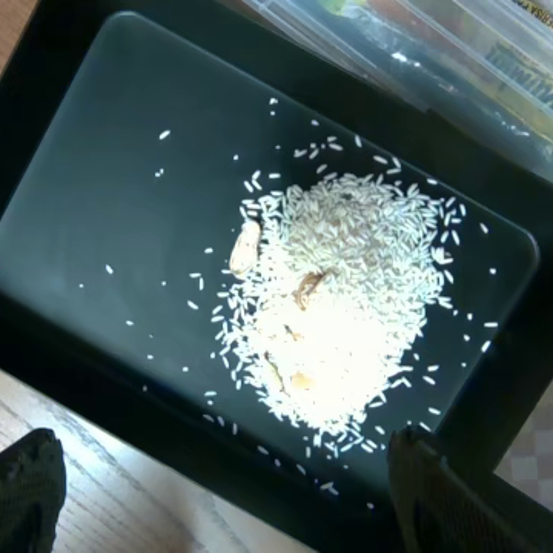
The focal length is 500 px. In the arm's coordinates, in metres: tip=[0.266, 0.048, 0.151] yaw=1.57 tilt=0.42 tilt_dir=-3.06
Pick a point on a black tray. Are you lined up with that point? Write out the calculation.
Black tray: at (185, 69)
Going straight down, the gripper lands at: (231, 332)
Gap right in the picture ≈ -0.024 m
Gap up in the picture ≈ 0.131 m
Picture right, in the arm's axes = (cos(yaw), sin(yaw)) = (cos(1.57), sin(1.57)) = (0.001, 1.000)
Picture up, in the arm's axes = (-sin(yaw), cos(yaw)) = (-1.000, 0.001)
Move = gap right · picture right + gap up · picture up = -0.024 · (0.001, 1.000) + 0.131 · (-1.000, 0.001) = (-0.131, -0.024) m
Target = tip + move = (0.266, 0.048) + (-0.131, -0.024) = (0.135, 0.024) m
Length of the move = √((-0.131)² + (-0.024)²) = 0.133 m
Lined up (within 0.02 m)? 0.133 ≥ 0.02, so no
